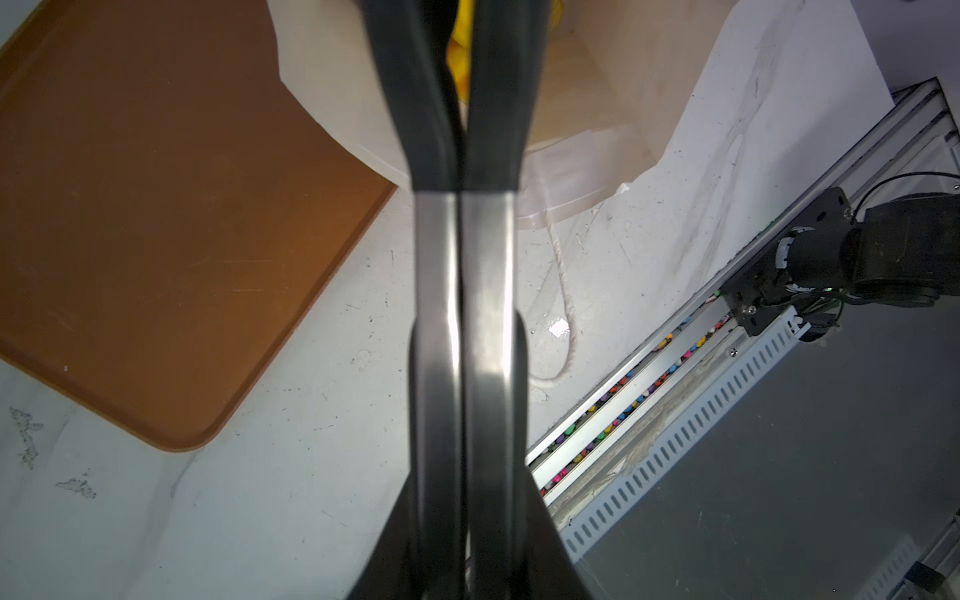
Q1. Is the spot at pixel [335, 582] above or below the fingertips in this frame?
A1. The spot at pixel [335, 582] appears below the fingertips in the frame.

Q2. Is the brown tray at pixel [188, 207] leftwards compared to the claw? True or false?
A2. True

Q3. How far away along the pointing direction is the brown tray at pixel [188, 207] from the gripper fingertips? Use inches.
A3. The brown tray at pixel [188, 207] is 8.6 inches ahead.

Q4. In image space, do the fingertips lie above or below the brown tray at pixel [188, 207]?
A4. In the frame, the fingertips are below the brown tray at pixel [188, 207].

